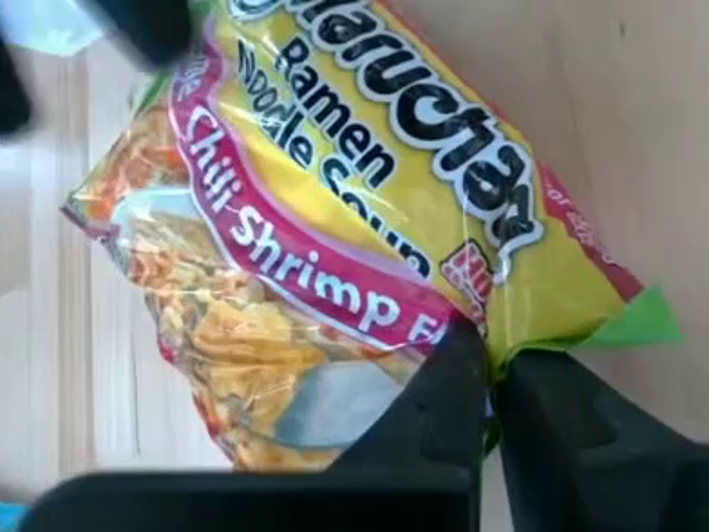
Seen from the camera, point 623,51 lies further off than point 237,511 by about 77 mm.
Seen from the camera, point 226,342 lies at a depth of 129 mm.
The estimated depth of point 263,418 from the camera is 119 mm.
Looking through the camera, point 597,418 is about 65 mm away.
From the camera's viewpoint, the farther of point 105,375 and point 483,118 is point 105,375.
